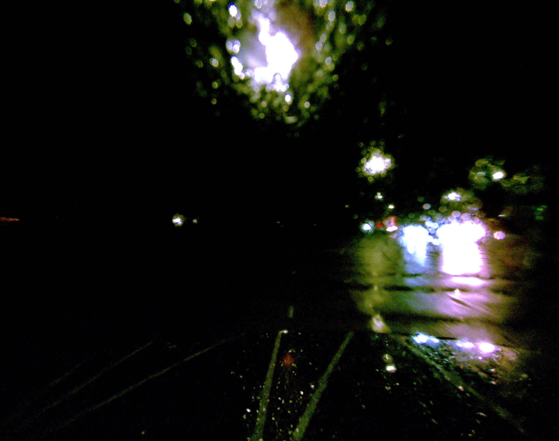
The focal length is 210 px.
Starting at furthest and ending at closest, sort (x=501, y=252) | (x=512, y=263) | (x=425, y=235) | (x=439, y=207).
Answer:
(x=439, y=207), (x=425, y=235), (x=501, y=252), (x=512, y=263)

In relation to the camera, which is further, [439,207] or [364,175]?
[439,207]

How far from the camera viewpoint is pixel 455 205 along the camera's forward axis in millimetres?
63008

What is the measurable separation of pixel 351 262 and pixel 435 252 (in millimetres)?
6054

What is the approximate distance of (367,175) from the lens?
3456 centimetres

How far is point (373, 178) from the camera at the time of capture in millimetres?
34053

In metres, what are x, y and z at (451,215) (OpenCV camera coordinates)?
(59.31, -1.49, 63.82)

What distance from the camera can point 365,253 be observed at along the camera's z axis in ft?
36.0

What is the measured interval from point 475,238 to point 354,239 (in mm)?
9372

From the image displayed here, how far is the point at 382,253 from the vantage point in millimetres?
10982

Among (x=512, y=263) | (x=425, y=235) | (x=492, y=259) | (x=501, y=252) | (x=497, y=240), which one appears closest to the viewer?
(x=512, y=263)

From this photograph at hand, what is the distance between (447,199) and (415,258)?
75859 millimetres

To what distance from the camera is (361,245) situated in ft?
49.6

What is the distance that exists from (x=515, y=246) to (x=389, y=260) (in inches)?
451

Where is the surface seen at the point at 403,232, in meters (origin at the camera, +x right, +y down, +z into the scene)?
(26.01, 2.33, 38.39)

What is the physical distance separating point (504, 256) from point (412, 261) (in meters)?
5.40

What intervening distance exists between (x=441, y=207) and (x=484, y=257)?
73262mm

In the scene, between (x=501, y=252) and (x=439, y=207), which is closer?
(x=501, y=252)

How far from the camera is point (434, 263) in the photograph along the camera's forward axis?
8075 millimetres

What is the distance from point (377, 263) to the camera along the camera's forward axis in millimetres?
8352

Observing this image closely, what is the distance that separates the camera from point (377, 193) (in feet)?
112

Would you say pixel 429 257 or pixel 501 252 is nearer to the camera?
pixel 429 257

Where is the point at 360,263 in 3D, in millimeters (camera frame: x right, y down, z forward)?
(3883, 1774, 8419)
